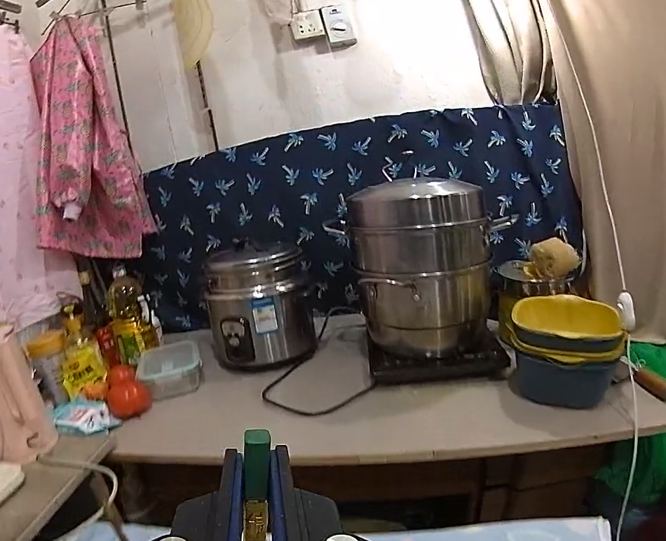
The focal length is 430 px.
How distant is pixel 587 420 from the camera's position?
0.613 meters

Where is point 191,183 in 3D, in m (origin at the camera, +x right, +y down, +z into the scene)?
(-0.379, -0.252, 1.150)

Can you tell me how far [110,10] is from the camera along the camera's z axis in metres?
1.122

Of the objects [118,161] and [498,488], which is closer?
[498,488]

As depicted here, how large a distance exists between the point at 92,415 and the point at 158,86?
3.250 ft

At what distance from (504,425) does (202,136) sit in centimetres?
109.3

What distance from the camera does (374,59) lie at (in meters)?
1.143

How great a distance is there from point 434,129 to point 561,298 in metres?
0.522

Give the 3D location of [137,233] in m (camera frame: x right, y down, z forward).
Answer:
(-0.530, -0.117, 1.117)

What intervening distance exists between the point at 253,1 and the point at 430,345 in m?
1.087

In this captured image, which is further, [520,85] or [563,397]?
[520,85]

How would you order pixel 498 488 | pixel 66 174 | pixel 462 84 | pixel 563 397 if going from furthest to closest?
1. pixel 462 84
2. pixel 66 174
3. pixel 498 488
4. pixel 563 397

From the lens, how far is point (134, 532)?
1.639 ft

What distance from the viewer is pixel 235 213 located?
115.9 centimetres

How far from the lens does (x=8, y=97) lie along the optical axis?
903 mm

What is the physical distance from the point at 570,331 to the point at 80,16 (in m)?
1.548

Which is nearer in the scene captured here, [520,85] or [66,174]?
[66,174]

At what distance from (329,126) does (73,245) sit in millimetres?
742

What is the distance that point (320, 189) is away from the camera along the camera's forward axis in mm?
1121

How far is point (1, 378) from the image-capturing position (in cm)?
55.5

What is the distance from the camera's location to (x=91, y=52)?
0.989 metres

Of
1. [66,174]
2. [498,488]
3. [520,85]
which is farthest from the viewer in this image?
[520,85]

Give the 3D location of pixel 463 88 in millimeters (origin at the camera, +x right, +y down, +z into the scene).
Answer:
(386, -533, 1144)
